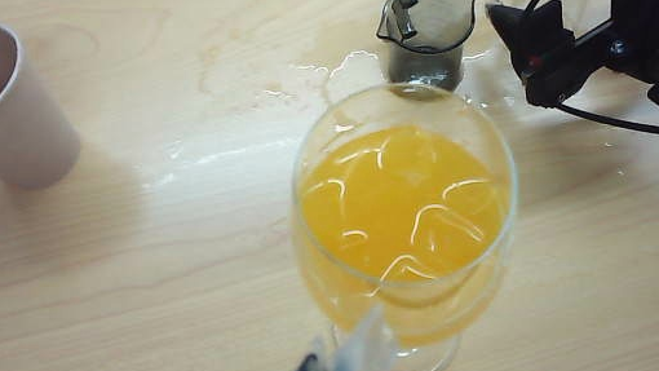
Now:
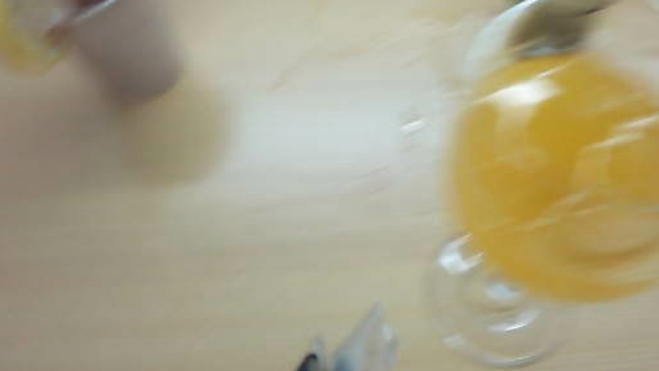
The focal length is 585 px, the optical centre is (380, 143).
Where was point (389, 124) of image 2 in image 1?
[284, 174]
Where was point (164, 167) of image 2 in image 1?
[71, 249]
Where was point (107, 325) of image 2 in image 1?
out of view
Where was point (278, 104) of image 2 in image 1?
[176, 170]
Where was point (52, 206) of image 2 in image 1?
out of view
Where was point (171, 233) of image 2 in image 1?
[85, 314]
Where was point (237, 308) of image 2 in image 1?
out of view
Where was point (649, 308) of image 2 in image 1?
[530, 310]
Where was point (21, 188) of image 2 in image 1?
out of view
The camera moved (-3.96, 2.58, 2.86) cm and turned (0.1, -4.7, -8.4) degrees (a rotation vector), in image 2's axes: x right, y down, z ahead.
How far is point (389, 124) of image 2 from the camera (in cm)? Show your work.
In image 1: (284, 174)
Lens distortion: small
With the camera's turn undone = (284, 174) rotated by (-0.1, 4.7, 8.4) degrees = (329, 164)
Parallax in x = 329 - 389 = -60 px
Pixels from centre = 329 - 380 = -51 px
Depth = (focal length * move right - pixels from centre * move ahead) / parallax = (585 * (-3.96) - (-51) * 2.86) / (-60) = (-2316.6 - (-145.86)) / (-60) = -2170.74 / (-60) = 36.2 cm
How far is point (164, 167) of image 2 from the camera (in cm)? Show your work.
In image 1: (71, 249)
Lens distortion: small
With the camera's turn undone = (71, 249) rotated by (-0.1, 4.7, 8.4) degrees = (118, 205)
Parallax in x = 118 - 164 = -46 px
Pixels from centre = 118 - 380 = -262 px
Depth = (focal length * move right - pixels from centre * move ahead) / parallax = (585 * (-3.96) - (-262) * 2.86) / (-46) = (-2316.6 - (-749.32)) / (-46) = -1567.28 / (-46) = 34.1 cm
